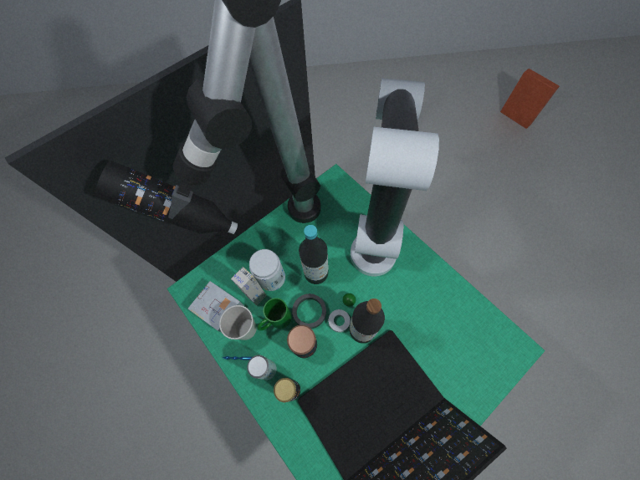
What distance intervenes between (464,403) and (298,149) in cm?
78.5

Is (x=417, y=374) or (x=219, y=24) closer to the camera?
(x=219, y=24)

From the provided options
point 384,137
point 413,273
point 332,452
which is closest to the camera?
point 384,137

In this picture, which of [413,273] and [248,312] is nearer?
[248,312]

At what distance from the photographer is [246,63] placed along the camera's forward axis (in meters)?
0.536

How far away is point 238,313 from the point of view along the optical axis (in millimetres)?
938

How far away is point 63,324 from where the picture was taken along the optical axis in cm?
191.2

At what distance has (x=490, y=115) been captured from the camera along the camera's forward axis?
2448 mm

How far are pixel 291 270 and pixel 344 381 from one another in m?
0.358

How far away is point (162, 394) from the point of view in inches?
68.64

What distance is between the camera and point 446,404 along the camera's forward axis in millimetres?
855

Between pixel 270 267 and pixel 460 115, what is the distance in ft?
7.159

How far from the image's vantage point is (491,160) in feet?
7.498

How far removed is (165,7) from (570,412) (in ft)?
11.091

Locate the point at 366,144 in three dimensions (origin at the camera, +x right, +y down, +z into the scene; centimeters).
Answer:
(32.9, -68.7, 237.9)

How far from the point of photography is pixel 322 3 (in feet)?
7.550

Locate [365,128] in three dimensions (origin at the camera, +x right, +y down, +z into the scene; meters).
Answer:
(0.331, -0.821, 2.440)

